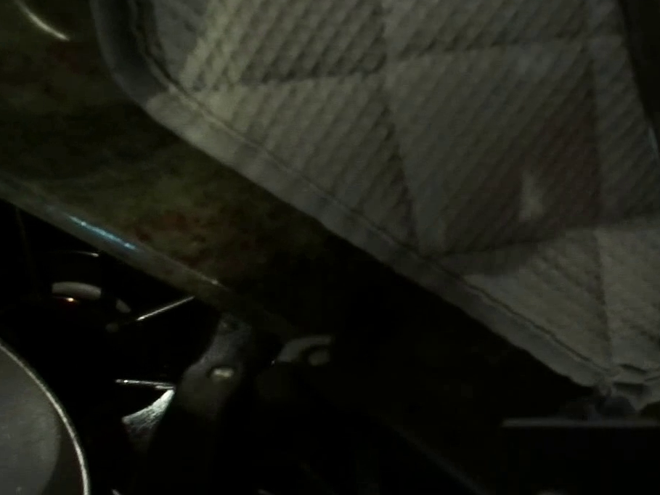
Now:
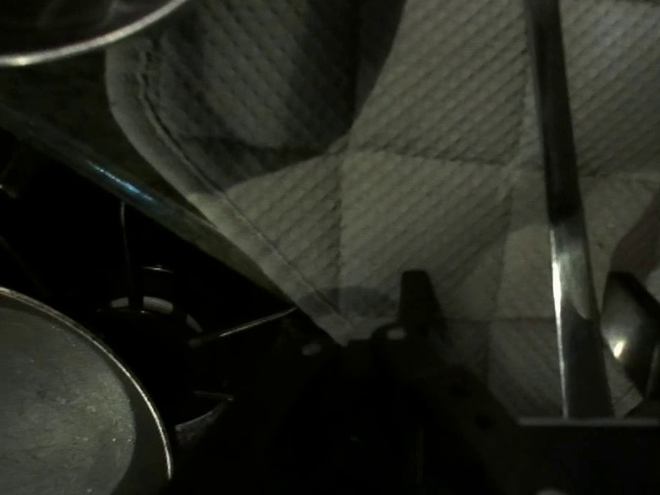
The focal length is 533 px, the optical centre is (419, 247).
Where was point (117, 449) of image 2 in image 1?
[43, 446]
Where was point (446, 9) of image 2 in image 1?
out of view
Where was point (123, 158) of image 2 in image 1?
moved
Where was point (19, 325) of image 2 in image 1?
out of view
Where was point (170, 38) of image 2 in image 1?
out of view
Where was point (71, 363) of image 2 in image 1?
out of view
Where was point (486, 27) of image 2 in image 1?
out of view
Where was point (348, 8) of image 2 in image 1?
out of view
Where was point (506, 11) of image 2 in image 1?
out of view
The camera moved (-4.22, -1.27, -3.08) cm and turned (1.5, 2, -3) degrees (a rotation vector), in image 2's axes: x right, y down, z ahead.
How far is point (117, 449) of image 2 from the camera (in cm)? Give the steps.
In image 1: (43, 446)
Lens distortion: small
Corrected for the turn = (43, 446) rotated by (-1.5, -2, 3) degrees = (0, 446)
Parallax in x = 0 - 117 = -117 px
Pixels from centre = 0 - 419 = -419 px
Depth = (focal length * move right - pixels from centre * move ahead) / parallax = (533 * (-4.22) - (-419) * (-3.08)) / (-117) = (-2249.26 - 1290.52) / (-117) = -3539.78 / (-117) = 30.3 cm
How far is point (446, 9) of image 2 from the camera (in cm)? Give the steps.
In image 1: out of view, so can't triangulate
Depth by eye ~ 14.4 cm
